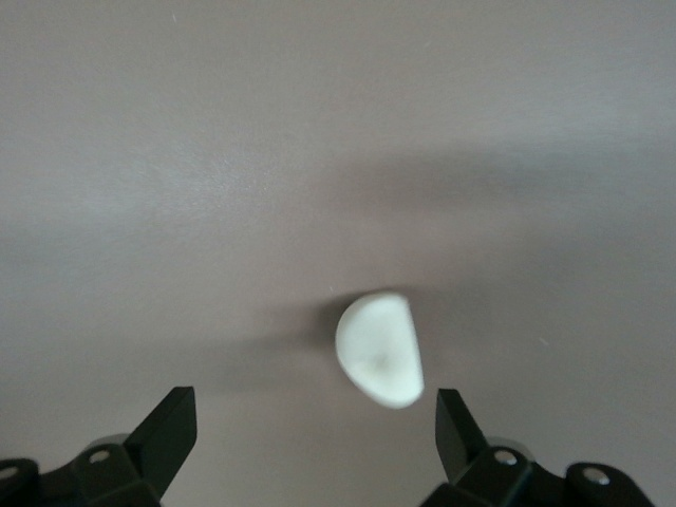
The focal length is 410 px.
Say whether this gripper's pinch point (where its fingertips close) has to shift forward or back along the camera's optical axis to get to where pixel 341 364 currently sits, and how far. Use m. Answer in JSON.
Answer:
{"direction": "forward", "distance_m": 0.072}

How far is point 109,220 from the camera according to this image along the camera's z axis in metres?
0.237

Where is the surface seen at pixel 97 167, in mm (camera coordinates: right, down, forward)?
(-139, -52, 232)

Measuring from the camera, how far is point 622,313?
25.2 centimetres

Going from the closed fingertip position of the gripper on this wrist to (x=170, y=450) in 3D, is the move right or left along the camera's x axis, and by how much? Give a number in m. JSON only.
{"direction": "left", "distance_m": 0.044}

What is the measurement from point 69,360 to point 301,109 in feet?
0.688

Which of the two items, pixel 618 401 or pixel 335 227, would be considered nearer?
pixel 335 227

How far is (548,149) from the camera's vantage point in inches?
9.19

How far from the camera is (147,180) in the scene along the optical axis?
0.234m

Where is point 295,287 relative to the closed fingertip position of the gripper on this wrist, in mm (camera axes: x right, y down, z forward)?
(-17, -44, 82)

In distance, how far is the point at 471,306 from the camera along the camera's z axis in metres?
0.250

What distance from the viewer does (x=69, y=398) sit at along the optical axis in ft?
0.845

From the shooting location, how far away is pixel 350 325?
9.16 inches

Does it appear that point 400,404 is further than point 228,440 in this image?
No

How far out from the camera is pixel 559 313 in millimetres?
251

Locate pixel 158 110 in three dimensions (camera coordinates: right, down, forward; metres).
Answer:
(-0.102, -0.082, 0.227)

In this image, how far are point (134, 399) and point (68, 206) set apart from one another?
12.5 cm

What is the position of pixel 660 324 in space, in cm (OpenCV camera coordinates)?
(20.0, 4.2, 25.4)

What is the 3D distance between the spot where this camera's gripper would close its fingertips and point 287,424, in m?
0.110

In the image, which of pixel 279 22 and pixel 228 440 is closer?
pixel 279 22

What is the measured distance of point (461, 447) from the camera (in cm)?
11.7

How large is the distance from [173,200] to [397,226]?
0.131m

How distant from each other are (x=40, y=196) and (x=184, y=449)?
183 millimetres

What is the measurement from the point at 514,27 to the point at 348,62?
9.3 cm

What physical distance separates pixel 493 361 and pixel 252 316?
0.153 metres
